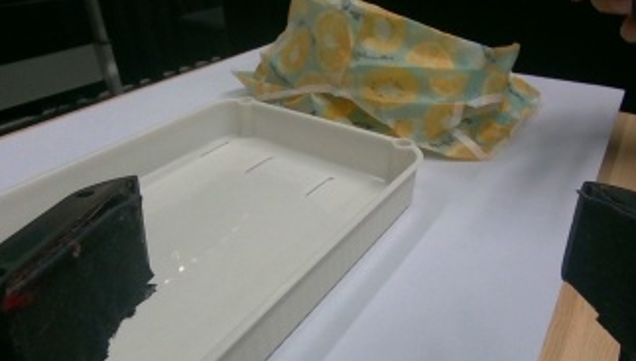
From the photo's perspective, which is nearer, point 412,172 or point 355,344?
point 355,344

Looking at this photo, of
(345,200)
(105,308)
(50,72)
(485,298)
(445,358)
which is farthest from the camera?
(50,72)

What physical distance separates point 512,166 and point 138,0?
6.687ft

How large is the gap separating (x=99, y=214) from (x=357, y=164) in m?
0.286

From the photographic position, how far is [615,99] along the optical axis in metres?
0.491

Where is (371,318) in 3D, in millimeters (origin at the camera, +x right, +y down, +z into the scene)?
(29, 74, 230)

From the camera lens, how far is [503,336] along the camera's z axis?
219 millimetres

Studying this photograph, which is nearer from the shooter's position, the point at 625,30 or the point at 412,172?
the point at 412,172

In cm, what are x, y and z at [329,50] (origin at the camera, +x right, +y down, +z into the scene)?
(1.0, -11.4, 37.6)

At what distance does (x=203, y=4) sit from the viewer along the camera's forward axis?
2.092 metres

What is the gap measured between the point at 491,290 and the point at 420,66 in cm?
19.8

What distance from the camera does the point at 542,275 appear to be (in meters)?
0.255

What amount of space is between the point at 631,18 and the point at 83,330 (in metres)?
0.413

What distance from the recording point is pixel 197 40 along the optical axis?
2163 millimetres

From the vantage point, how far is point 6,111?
1618 mm

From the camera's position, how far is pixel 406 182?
287mm

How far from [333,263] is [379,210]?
0.050 meters

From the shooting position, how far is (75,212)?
0.241 feet

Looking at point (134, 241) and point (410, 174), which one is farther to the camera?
point (410, 174)

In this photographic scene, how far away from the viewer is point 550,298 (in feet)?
0.786

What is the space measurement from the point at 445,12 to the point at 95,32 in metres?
1.465

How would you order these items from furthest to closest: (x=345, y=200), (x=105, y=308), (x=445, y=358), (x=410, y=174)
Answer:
(x=345, y=200), (x=410, y=174), (x=445, y=358), (x=105, y=308)

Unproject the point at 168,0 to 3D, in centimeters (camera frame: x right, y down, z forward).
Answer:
(-71.1, -85.3, 201.8)
